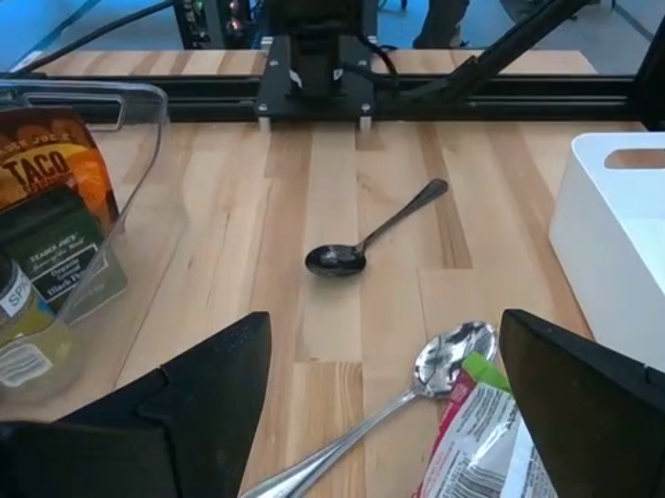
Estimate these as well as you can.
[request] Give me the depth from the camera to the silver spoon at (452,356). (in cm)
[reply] 26.6 centimetres
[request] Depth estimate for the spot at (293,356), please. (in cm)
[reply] 29.3 centimetres
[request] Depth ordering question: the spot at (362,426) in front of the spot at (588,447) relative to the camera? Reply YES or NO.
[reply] NO
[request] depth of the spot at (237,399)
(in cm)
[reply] 8.2 centimetres
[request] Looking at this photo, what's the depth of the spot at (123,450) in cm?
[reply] 4.9 centimetres
